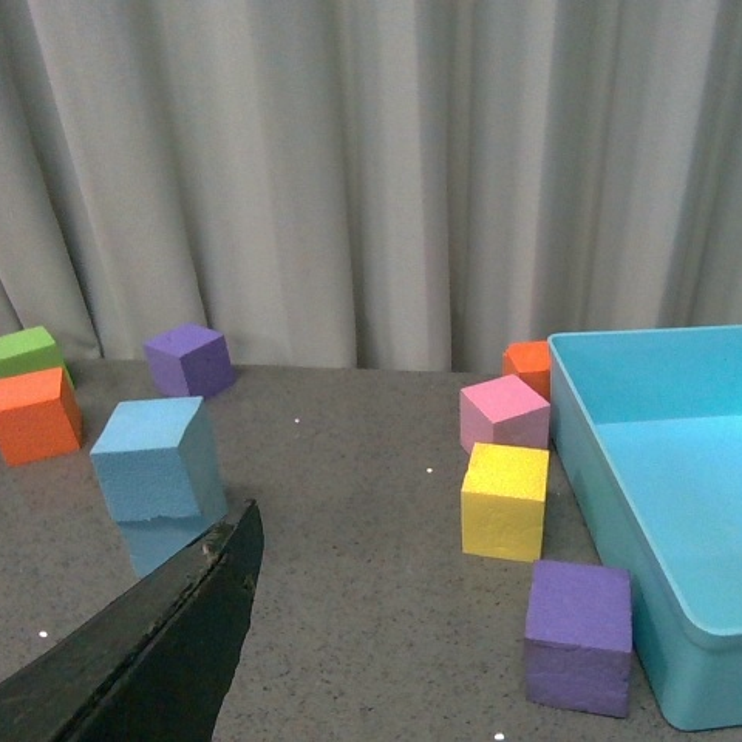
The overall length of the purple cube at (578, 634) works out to 8.1 cm.
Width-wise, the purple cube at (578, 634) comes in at 5.8 cm.
